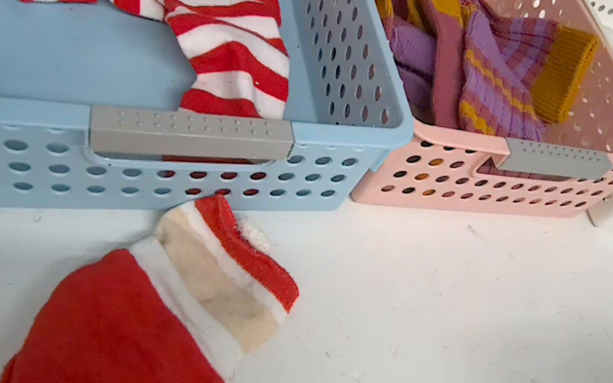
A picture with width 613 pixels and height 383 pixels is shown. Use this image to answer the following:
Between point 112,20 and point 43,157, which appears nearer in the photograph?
point 43,157

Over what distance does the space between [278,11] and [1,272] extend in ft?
0.779

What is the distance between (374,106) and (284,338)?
123 mm

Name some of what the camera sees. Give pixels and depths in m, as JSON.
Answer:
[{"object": "white-and-tan cuff", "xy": [220, 281], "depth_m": 0.264}]

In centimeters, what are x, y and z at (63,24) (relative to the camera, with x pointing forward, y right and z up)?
(31.8, -14.5, 9.4)

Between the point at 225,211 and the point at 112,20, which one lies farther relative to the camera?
the point at 112,20

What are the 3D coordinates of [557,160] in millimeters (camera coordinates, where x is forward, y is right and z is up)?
(284, 142, 17)

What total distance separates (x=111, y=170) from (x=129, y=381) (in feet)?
0.278

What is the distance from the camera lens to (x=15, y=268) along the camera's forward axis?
24.3cm

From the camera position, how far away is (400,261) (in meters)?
0.316

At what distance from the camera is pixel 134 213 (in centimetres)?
27.5

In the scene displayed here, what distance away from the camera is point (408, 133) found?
246mm

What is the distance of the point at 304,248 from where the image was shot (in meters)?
0.298

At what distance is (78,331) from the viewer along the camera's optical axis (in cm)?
22.1

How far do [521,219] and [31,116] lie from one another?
0.317m

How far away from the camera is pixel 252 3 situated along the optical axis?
34.1 centimetres

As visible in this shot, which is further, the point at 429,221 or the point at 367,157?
the point at 429,221

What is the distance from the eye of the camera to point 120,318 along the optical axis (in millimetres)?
232
